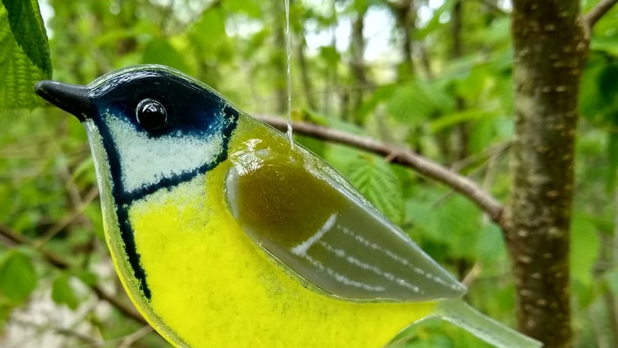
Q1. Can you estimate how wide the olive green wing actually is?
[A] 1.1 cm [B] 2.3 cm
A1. B

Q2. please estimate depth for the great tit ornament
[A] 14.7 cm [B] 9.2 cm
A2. A

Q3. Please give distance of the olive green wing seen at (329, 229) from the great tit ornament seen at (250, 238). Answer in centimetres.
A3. 1.8 cm

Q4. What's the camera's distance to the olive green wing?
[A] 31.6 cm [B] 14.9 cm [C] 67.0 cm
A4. B

